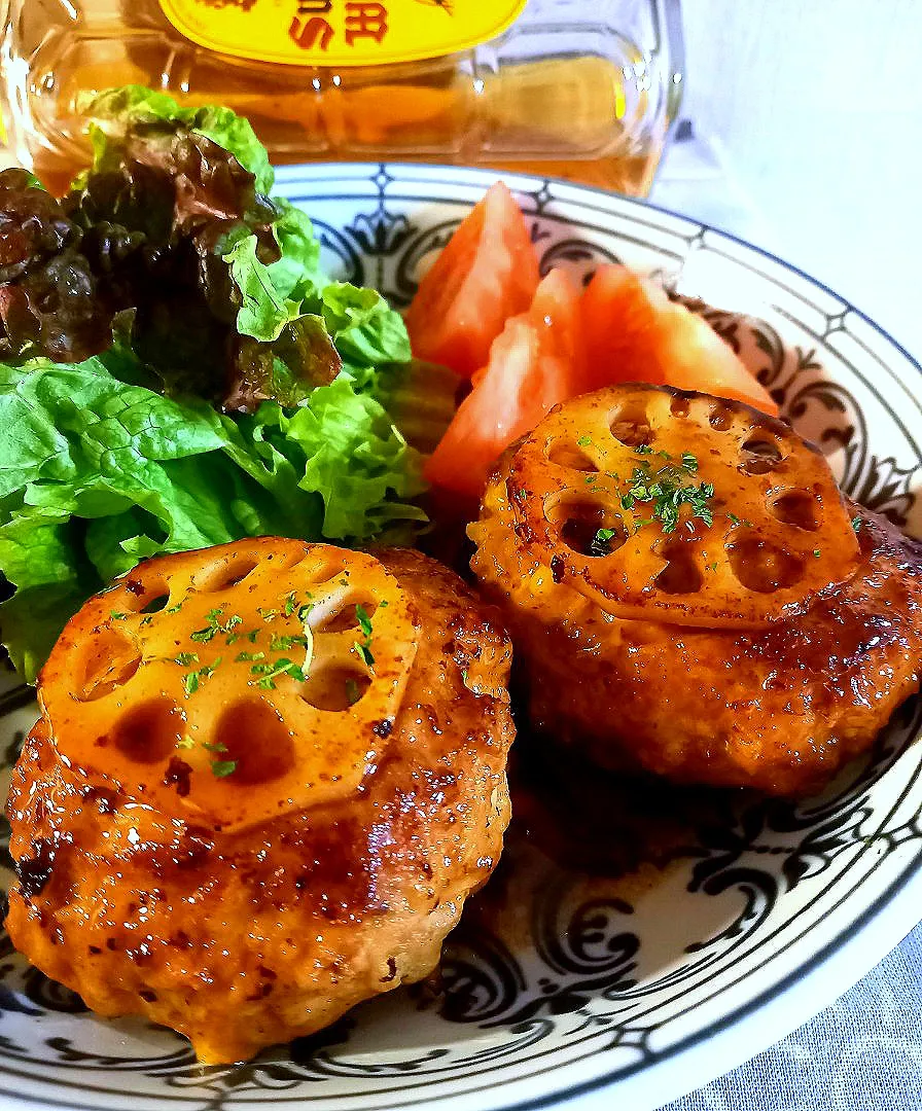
Work out how far the hole in lotus root @ (252, 744) is from the camera's viewpoint. [m] A rough figure will do. Digits only. Answer: 0.21
Work out how far the tomato wedge @ (515, 387) is from the camera's viewpoint. [m] A rough figure will do. Digits only. Answer: 0.29
Work out how far the spot at (187, 341) is from the camera's viewpoint. [m] A rough figure will do. Digits only. Answer: 0.27
